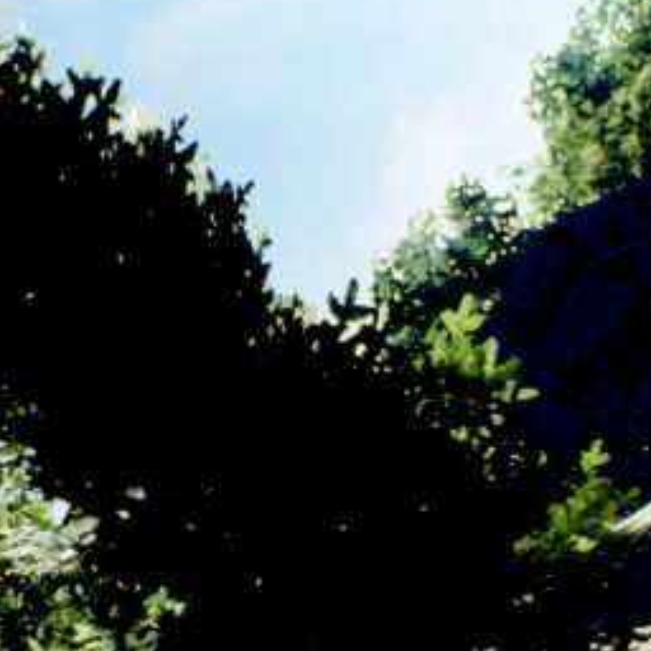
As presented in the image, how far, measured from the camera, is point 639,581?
55.0 ft

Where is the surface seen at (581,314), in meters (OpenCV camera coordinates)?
(8.14, 0.02, 29.06)

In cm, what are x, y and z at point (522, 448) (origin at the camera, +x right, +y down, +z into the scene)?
(182, 125, 803)

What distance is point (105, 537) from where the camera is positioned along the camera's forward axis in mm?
7724

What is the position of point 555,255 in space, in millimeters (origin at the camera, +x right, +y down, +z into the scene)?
(9731, -2509, 39219)

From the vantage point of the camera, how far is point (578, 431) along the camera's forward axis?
2878 cm

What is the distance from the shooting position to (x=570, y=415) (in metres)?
28.9

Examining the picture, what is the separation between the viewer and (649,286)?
1123 inches

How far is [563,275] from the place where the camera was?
39.1 metres

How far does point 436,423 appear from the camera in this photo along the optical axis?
9839mm

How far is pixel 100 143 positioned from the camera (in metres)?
9.64

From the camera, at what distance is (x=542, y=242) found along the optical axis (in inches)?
1552
